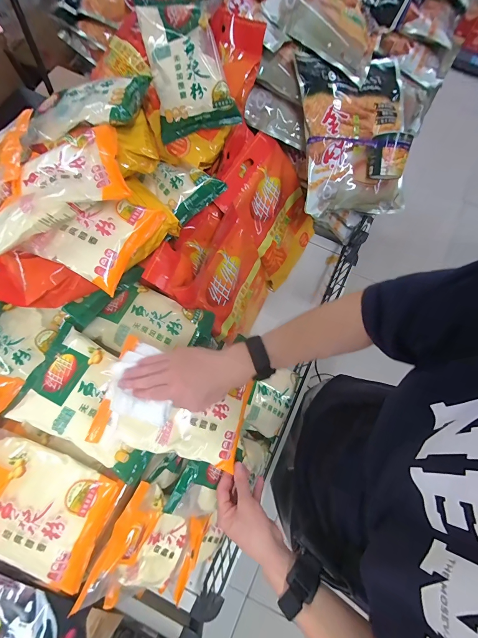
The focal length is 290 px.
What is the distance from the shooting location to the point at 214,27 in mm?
577

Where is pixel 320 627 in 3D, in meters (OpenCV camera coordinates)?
(0.094, 0.359, 0.338)

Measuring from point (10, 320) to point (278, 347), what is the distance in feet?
1.540

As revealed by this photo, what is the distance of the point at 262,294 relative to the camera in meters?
0.803

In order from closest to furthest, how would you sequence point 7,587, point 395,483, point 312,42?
point 395,483 < point 7,587 < point 312,42

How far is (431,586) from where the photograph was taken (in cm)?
23.2

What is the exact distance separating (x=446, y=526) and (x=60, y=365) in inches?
20.20

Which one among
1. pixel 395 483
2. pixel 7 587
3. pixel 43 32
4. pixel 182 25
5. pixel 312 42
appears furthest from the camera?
pixel 43 32

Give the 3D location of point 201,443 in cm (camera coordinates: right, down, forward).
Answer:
(-5.9, 19.6, 45.8)

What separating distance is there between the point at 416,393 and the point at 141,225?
1.469 ft

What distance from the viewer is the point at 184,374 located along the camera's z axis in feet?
1.286

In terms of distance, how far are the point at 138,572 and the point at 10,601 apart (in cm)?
17.5

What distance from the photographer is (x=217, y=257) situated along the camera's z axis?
0.608 metres

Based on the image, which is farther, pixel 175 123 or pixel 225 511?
pixel 175 123

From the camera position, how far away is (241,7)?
0.639 metres

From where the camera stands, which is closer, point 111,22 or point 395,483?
point 395,483

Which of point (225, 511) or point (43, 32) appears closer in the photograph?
point (225, 511)

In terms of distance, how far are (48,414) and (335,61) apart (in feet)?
2.987

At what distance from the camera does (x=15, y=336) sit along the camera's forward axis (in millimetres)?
501

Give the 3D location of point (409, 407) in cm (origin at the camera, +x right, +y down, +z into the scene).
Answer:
(19.8, 10.3, 33.8)

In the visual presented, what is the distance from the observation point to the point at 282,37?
661 millimetres

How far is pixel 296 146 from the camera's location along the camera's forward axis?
0.712 metres

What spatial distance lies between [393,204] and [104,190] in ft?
2.257
